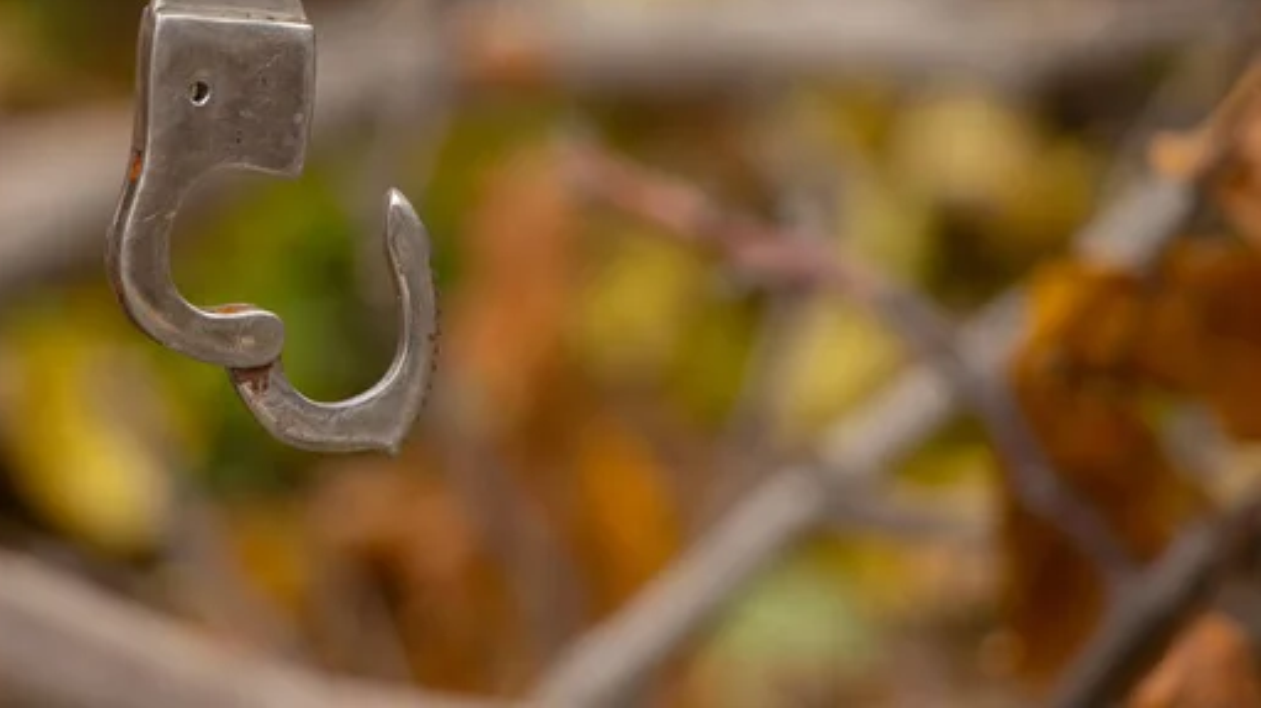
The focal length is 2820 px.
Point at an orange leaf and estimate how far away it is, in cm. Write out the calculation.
Location: (1087, 455)
Endpoints: (1047, 677), (1101, 272)
Size in the image = √((1101 - 1047)² + (677 - 272)²) = 409 px
Actual size ≈ 7.0 cm
Depth = focal length · actual size / size in the image = 2820 · 7.0 / 409 = 48.3 cm
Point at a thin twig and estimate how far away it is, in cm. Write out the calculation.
Location: (879, 299)
Endpoints: (578, 146), (1131, 561)
Size in the image = √((1131 - 578)² + (561 - 146)²) = 691 px
Actual size ≈ 12.7 cm
Depth = focal length · actual size / size in the image = 2820 · 12.7 / 691 = 51.8 cm
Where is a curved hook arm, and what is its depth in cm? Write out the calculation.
Location: (391, 391)
Endpoints: (307, 445), (428, 238)
Size in the image = √((428 - 307)² + (445 - 238)²) = 240 px
Actual size ≈ 3.0 cm
Depth = focal length · actual size / size in the image = 2820 · 3.0 / 240 = 35.2 cm
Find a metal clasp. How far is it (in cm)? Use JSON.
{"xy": [248, 124], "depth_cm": 33.5}
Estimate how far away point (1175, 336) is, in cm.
46.3
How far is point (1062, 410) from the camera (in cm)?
48.3
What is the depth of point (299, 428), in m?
0.346
